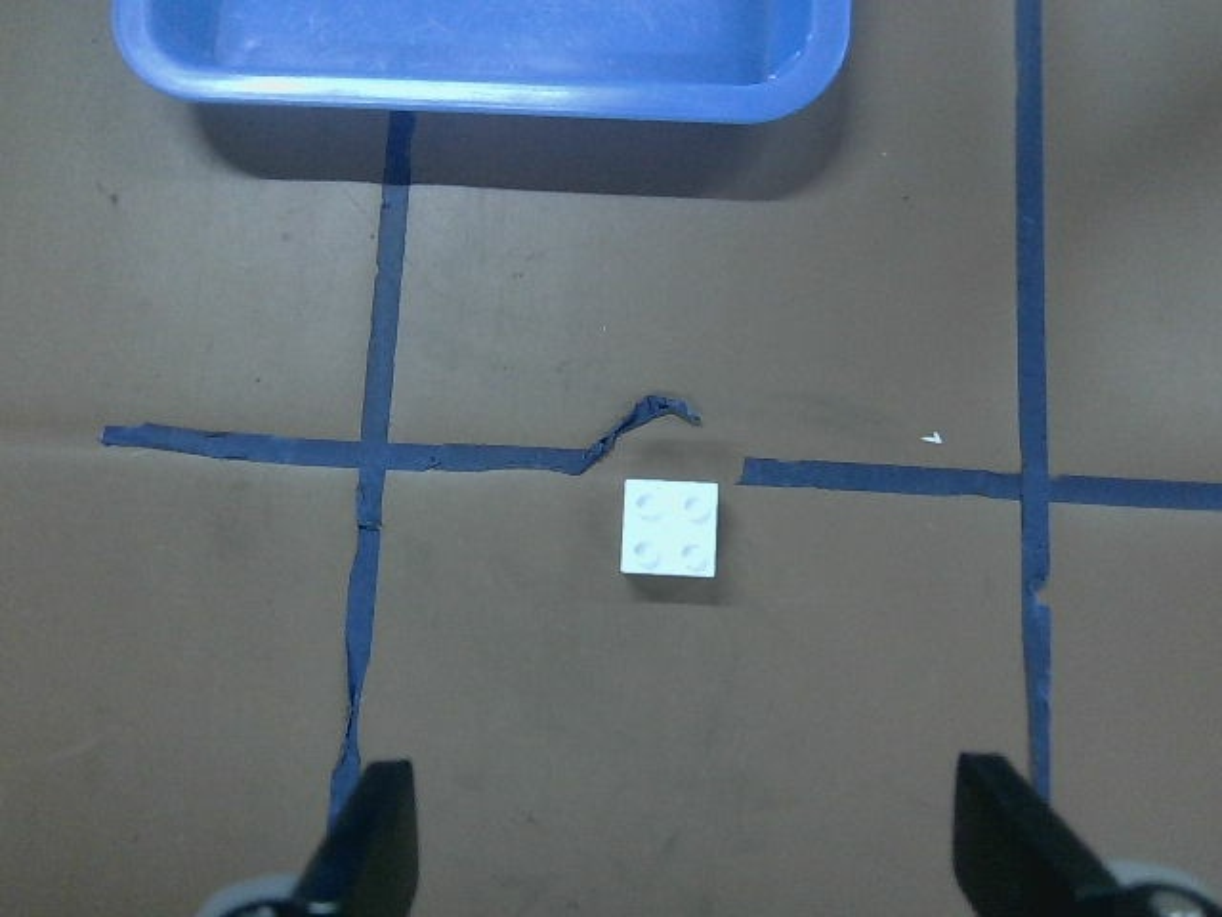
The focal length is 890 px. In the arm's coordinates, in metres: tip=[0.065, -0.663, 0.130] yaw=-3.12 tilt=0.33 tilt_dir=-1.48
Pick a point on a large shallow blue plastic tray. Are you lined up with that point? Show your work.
Large shallow blue plastic tray: pixel (587, 58)
Going straight down, the gripper lands at: (664, 719)
Gap right in the picture ≈ -0.022 m
Gap up in the picture ≈ 0.246 m
Picture right, in the arm's axes = (cos(yaw), sin(yaw)) = (cos(-3.12), sin(-3.12)) = (-1.000, -0.022)
Picture up, in the arm's axes = (-sin(yaw), cos(yaw)) = (0.022, -1.000)
Move = gap right · picture right + gap up · picture up = -0.022 · (-1.000, -0.022) + 0.246 · (0.022, -1.000) = (0.027, -0.246) m
Goal = tip + move = (0.065, -0.663) + (0.027, -0.246) = (0.092, -0.909) m
Length of the move = √(0.027² + (-0.246)²) = 0.247 m
Lined up (within 0.02 m)? 0.247 ≥ 0.02, so no
